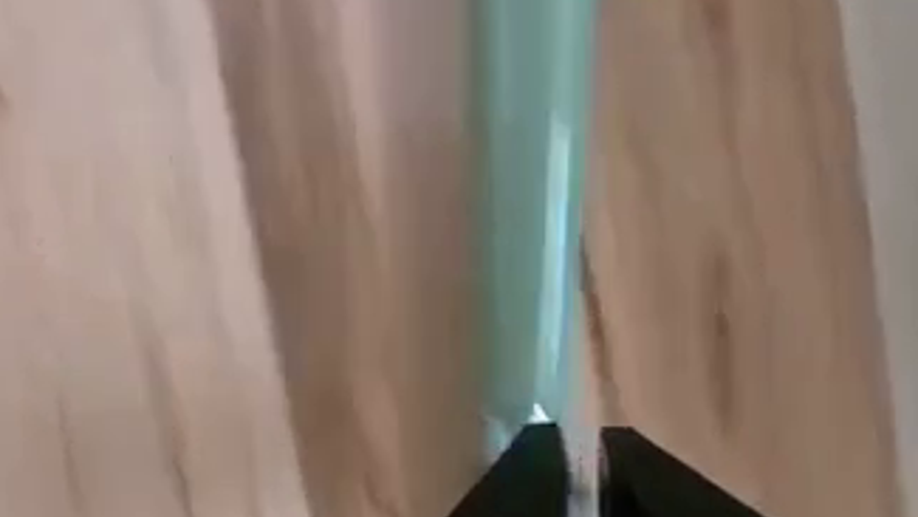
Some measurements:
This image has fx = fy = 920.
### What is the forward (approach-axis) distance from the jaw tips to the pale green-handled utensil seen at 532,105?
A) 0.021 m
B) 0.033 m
B)

